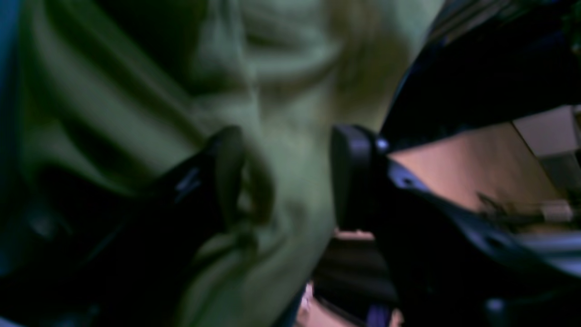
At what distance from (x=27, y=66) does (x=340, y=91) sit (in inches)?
8.63

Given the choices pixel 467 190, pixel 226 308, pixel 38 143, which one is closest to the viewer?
pixel 38 143

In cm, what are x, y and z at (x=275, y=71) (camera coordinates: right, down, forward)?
(-1.7, -8.1, 21.0)

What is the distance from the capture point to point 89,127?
0.414ft

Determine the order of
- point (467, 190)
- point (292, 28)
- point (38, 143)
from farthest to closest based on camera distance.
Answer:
1. point (467, 190)
2. point (292, 28)
3. point (38, 143)

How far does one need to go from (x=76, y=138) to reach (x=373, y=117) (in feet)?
0.789

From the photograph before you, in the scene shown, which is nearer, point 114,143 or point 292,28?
point 114,143

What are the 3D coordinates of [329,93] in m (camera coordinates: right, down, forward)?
(0.033, -0.070, 0.237)

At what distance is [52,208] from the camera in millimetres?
118

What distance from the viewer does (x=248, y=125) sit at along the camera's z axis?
174 mm

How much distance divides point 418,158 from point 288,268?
1.655 metres

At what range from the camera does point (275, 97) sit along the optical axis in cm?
20.6

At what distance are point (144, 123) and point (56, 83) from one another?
1.64 inches

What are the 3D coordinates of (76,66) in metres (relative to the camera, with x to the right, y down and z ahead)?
(-0.112, -0.051, 0.124)

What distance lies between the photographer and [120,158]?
0.133 m

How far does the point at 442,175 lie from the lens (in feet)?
5.600

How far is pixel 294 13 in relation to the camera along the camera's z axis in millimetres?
231

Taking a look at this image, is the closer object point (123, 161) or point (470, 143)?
point (123, 161)

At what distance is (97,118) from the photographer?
12.8 cm

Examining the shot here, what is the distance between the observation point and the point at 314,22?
241 mm

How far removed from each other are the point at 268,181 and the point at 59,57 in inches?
5.23

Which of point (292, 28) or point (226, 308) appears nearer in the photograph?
point (226, 308)
